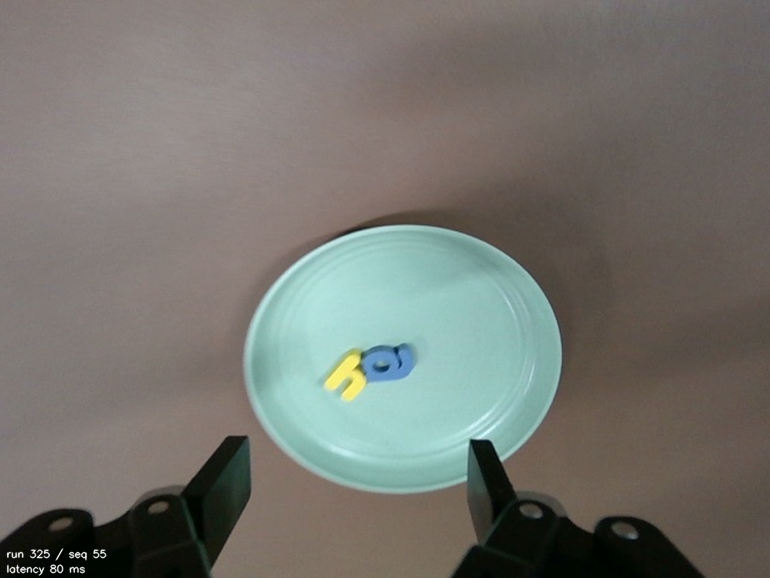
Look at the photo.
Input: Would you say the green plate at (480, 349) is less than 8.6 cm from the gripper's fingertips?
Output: No
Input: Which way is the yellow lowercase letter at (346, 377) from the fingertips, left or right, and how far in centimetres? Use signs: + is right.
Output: -1.8
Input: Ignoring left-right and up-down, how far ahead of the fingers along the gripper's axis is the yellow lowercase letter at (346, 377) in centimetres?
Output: 15.3
